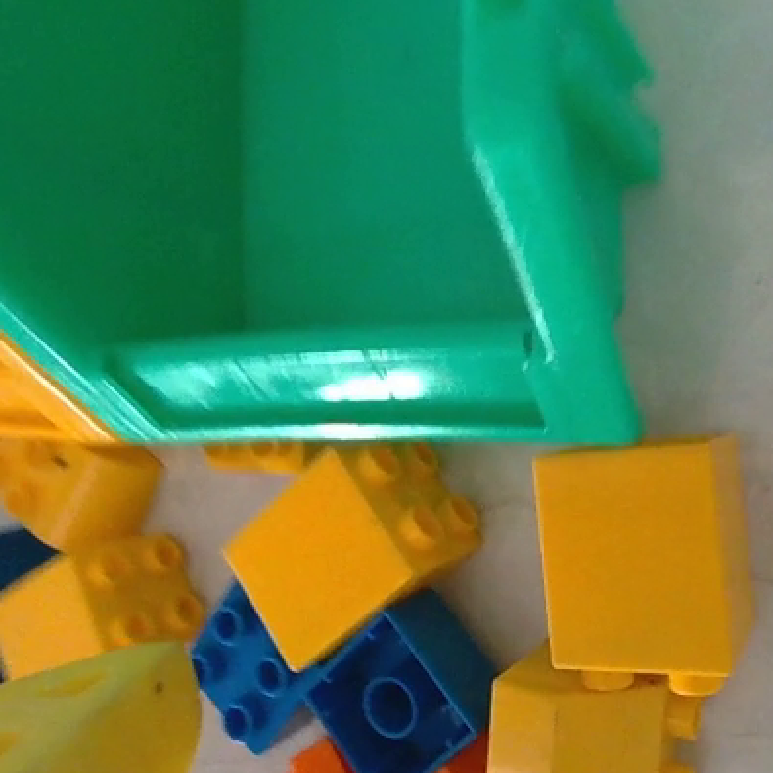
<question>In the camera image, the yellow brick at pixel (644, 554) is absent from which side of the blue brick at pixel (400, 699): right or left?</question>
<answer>left</answer>
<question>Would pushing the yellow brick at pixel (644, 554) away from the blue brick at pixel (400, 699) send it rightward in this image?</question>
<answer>yes</answer>
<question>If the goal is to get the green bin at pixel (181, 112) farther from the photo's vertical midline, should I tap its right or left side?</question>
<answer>right</answer>
